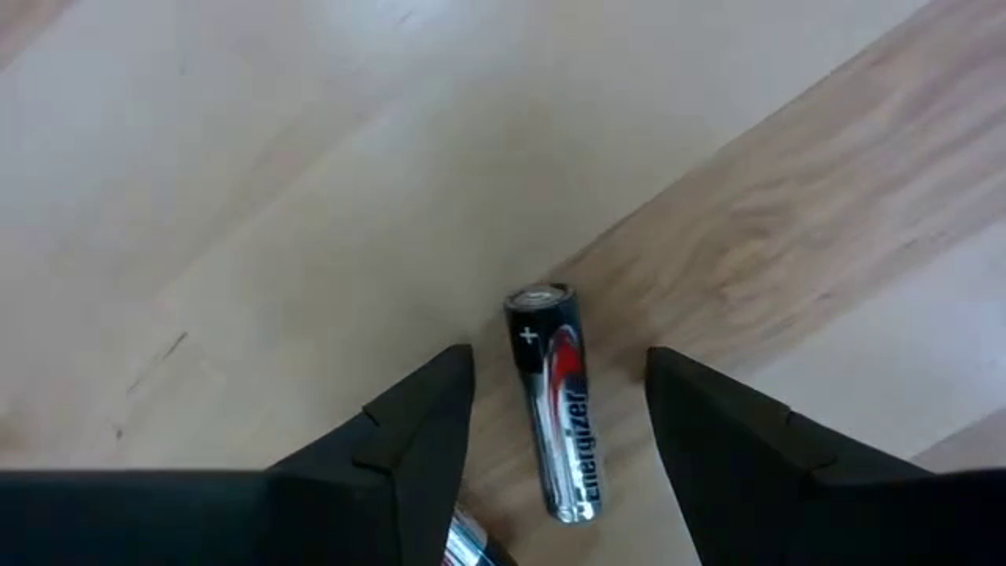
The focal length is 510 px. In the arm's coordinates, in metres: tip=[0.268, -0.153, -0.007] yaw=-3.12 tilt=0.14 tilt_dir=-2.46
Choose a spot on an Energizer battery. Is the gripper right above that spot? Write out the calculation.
Energizer battery: at (554, 403)
Going straight down, the gripper lands at: (554, 376)
Error right in the picture ≈ -0.003 m
Error up in the picture ≈ 0.002 m
Picture right, in the arm's axes = (cos(yaw), sin(yaw)) = (cos(-3.12), sin(-3.12)) = (-1.000, -0.022)
Picture up, in the arm's axes = (-sin(yaw), cos(yaw)) = (0.022, -1.000)
Move = error right × picture right + error up × picture up = -0.003 × (-1.000, -0.022) + 0.002 × (0.022, -1.000) = (0.003, -0.002) m
New position = tip + move = (0.268, -0.153) + (0.003, -0.002) = (0.271, -0.155) m
Length of the move = √(0.003² + (-0.002)²) = 0.004 m
Lined up (within 0.02 m)? 0.004 < 0.02, so yes
